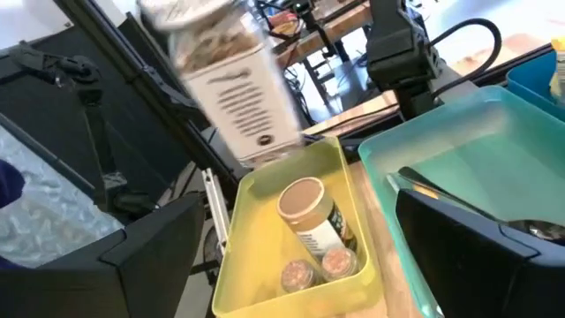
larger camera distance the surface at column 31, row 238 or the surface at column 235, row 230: the surface at column 31, row 238
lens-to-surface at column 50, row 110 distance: 8 ft
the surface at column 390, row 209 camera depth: 1 ft
